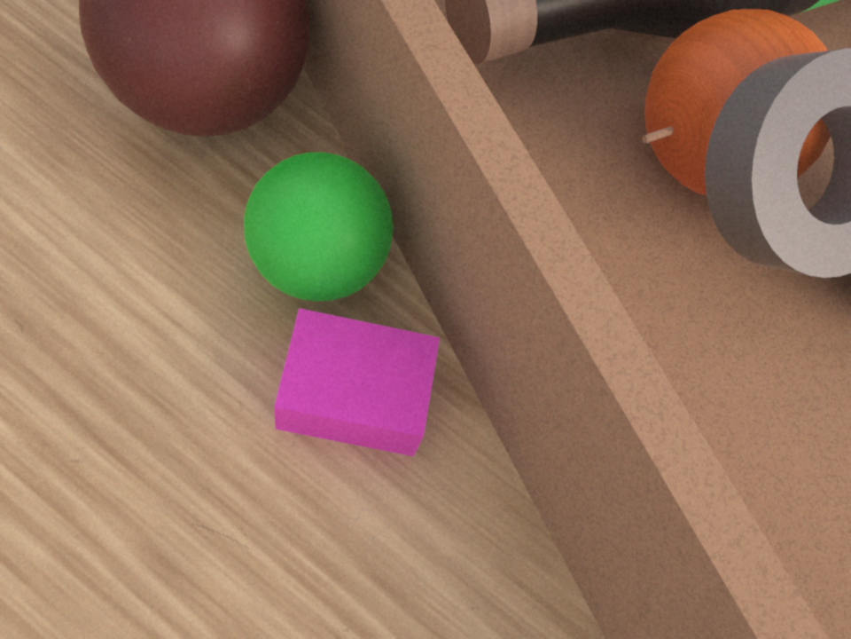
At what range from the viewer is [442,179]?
0.215 metres

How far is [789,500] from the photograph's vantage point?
0.247 meters

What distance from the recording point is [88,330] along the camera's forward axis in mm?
240

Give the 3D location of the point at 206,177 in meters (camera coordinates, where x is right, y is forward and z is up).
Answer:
(-0.070, 0.267, 0.045)

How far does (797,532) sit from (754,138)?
11.5 cm

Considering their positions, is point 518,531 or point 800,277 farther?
point 800,277

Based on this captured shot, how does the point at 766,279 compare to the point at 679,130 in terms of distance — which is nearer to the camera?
the point at 679,130

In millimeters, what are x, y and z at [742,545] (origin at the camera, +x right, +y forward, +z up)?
(62, 163, -44)

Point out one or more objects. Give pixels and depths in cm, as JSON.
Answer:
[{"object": "block", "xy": [356, 382], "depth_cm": 22.4}]

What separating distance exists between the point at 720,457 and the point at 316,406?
122 millimetres

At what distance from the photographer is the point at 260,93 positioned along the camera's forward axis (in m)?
0.240

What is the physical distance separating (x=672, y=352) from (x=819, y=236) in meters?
0.056

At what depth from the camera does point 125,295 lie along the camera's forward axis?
24.6cm

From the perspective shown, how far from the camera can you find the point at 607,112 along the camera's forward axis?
30.0 cm

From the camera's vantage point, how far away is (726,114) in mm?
230

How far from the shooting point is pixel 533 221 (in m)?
0.188

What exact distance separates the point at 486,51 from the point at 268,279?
0.102 m

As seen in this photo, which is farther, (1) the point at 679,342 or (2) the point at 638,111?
(2) the point at 638,111
